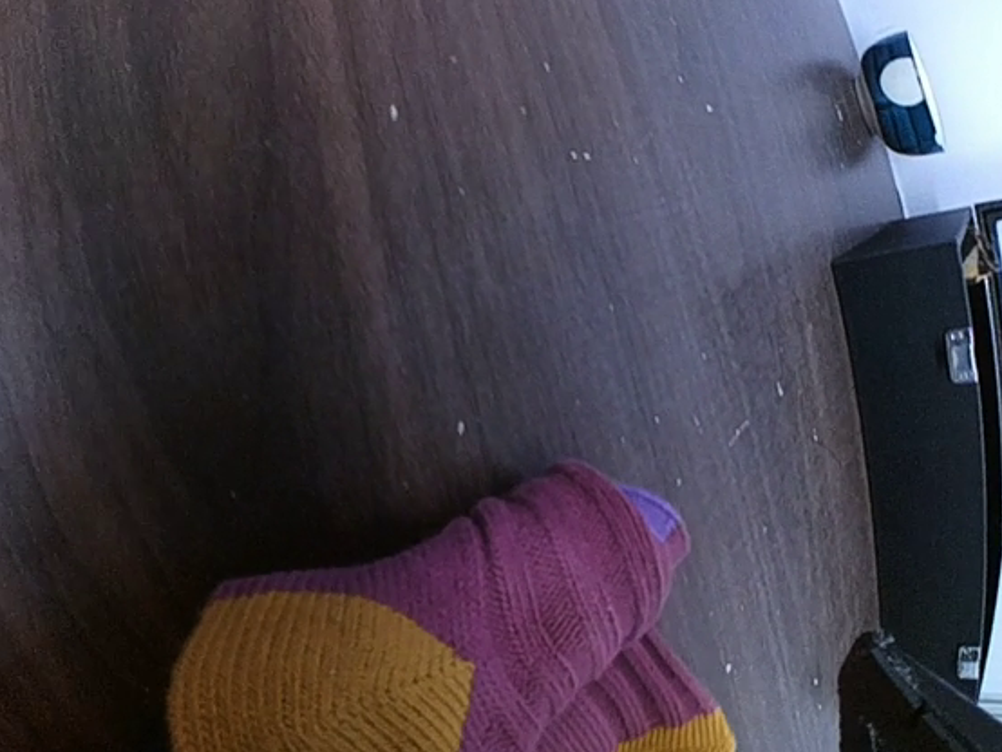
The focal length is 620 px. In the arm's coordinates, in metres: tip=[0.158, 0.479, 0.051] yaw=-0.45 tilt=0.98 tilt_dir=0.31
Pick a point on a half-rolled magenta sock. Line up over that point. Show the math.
Half-rolled magenta sock: pixel (418, 669)
Where the gripper would land: (561, 677)
Offset right in the picture ≈ -0.028 m
Offset up in the picture ≈ 0.008 m
Picture right, in the arm's axes = (cos(yaw), sin(yaw)) = (cos(-0.45), sin(-0.45)) = (0.900, -0.435)
Picture up, in the arm's axes = (-sin(yaw), cos(yaw)) = (0.435, 0.900)
Move = offset right × picture right + offset up × picture up = -0.028 × (0.900, -0.435) + 0.008 × (0.435, 0.900) = (-0.022, 0.019) m
Goal = tip + move = (0.158, 0.479) + (-0.022, 0.019) = (0.136, 0.498) m
Distance to move = √((-0.022)² + 0.019²) = 0.029 m
Already lined up (within 0.02 m)? 0.029 ≥ 0.02, so no
